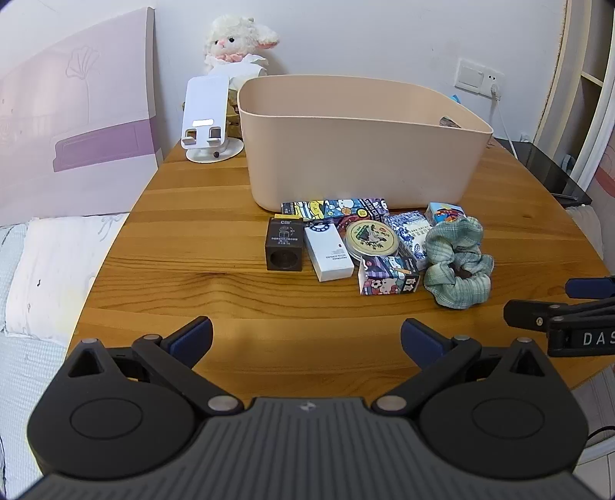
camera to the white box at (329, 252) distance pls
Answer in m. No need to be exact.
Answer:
About 0.26 m
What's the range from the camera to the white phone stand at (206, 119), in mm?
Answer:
About 362 mm
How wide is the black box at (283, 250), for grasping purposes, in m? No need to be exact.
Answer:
About 0.03 m
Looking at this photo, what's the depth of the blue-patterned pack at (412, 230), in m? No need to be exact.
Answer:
About 0.28 m
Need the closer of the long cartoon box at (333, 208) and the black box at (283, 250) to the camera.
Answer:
The black box
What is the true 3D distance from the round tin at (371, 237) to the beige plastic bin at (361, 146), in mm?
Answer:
About 86 mm
